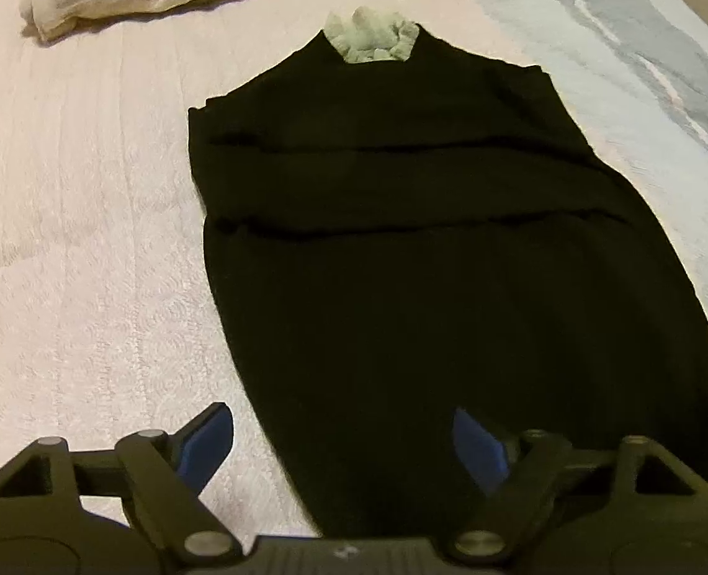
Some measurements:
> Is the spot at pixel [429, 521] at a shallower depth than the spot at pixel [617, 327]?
Yes
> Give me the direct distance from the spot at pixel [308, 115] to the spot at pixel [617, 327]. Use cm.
34.2
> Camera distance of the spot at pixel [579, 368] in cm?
32.9
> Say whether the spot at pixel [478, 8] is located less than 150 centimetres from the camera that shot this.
Yes
